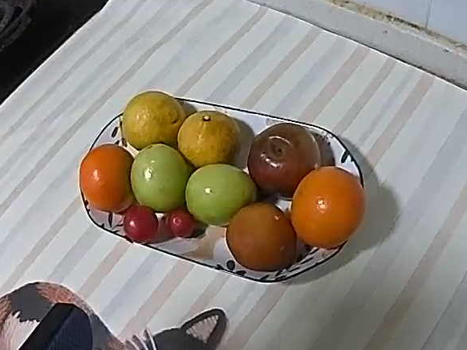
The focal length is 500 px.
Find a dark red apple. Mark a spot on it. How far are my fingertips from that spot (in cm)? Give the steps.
Where the fingertips would meet: pixel (293, 305), depth: about 12.9 cm
Dark red apple: pixel (282, 156), depth: about 41.0 cm
Ahead = object depth - fingertip depth = 41.0 - 12.9 = 28.1 cm
Right of the fingertips: about -0.7 cm
Down from the fingertips: about -4.6 cm
Total distance = sqrt(ahead^2 + right^2 + down^2) = sqrt(28.1^2 + (-0.7)^2 + (-4.6)^2) = 28.5 cm
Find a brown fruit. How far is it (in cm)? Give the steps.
Location: (259, 233)
Edge pixels: (226, 236), (296, 236)
Size in the image = 296 - 226 = 70 px
Real size: about 5.5 cm
Depth = focal length * real size / size in the image = 500 * 5.5 / 70 = 39.3 cm
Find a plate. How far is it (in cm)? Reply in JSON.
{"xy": [210, 251], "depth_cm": 42.5}
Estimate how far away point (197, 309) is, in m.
0.414
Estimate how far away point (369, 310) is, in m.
0.396
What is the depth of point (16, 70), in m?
0.613
